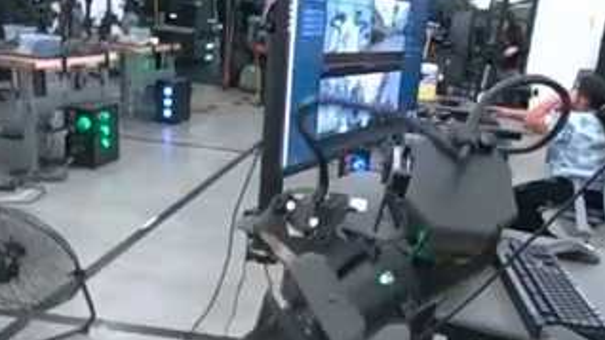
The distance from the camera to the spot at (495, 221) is 1.2 feet.
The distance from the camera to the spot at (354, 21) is 4.3 feet.
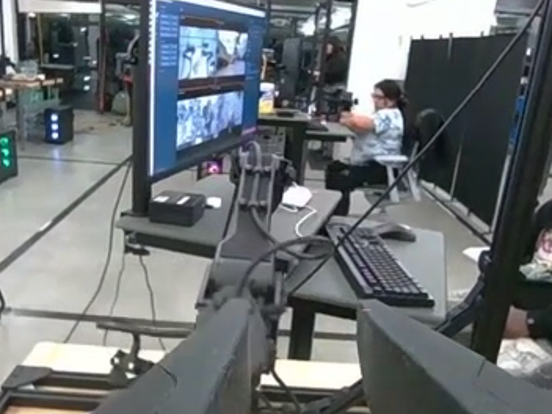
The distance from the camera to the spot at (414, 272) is 4.1 feet.
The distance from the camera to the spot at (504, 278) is 2.4 feet.
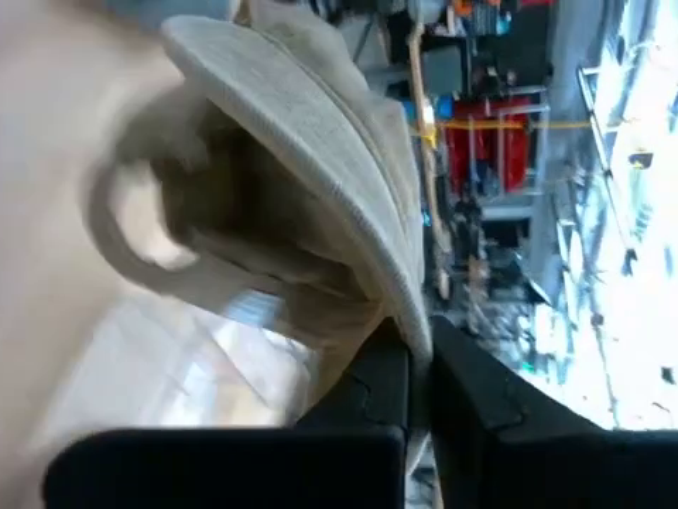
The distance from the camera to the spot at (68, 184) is 0.9 feet.
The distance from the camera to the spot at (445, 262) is 10.2 feet.
